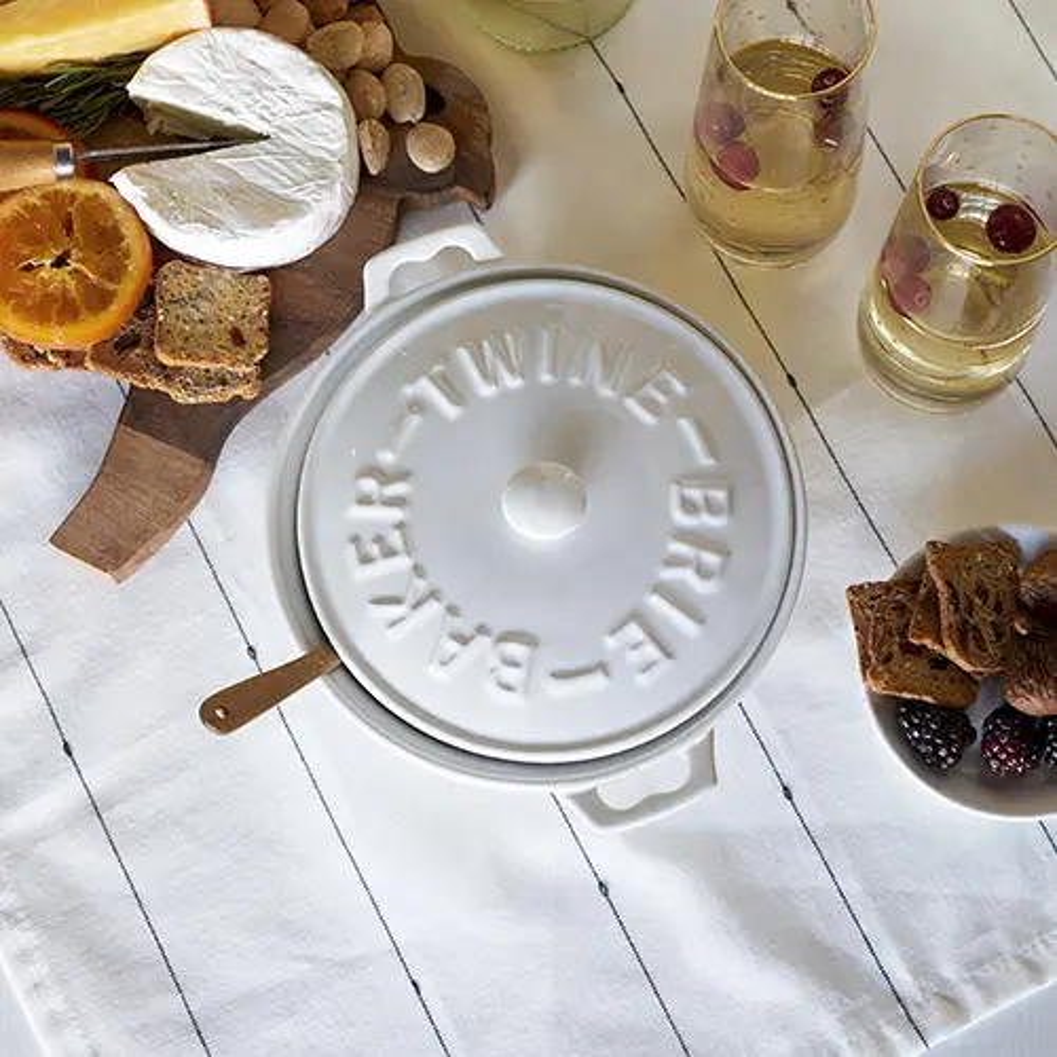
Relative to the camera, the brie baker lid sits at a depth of 31 in.
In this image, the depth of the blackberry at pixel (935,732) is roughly 34 in.
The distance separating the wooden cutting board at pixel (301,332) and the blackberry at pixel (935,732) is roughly 11 in.
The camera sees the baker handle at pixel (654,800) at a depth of 34 in.
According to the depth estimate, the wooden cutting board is 36 in from the camera.
